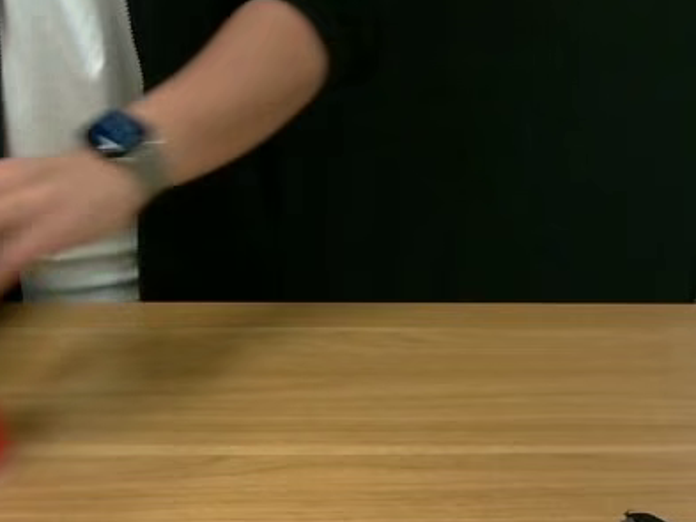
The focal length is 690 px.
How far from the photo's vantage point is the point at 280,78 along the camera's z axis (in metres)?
0.494

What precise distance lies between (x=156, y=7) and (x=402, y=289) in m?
0.446

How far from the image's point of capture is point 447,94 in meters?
0.790

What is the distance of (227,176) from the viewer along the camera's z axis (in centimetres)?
64.1

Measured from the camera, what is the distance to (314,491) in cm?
38.9

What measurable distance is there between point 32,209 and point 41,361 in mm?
187

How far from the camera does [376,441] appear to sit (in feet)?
1.440

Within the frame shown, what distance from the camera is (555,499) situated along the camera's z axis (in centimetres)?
39.4

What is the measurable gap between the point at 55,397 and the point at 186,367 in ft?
0.323

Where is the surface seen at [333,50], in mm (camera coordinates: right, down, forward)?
(-12, -158, 528)

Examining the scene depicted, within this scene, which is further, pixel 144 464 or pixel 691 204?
pixel 691 204

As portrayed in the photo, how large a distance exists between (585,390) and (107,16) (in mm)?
482

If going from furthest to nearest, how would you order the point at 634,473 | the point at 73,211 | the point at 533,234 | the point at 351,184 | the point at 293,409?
the point at 533,234, the point at 351,184, the point at 293,409, the point at 634,473, the point at 73,211

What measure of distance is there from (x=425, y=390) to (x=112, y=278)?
33.0cm

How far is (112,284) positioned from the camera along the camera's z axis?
0.652 meters

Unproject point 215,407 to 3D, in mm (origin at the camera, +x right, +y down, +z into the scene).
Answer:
(-92, 102, 466)

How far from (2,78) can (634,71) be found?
677mm

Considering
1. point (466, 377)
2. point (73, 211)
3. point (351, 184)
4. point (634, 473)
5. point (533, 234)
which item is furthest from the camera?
point (533, 234)

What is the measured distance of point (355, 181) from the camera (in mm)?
794

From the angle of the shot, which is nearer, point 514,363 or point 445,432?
point 445,432

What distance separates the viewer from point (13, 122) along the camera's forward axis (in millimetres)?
582

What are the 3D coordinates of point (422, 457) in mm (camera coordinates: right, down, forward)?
(45, 122, 425)

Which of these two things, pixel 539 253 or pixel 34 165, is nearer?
pixel 34 165
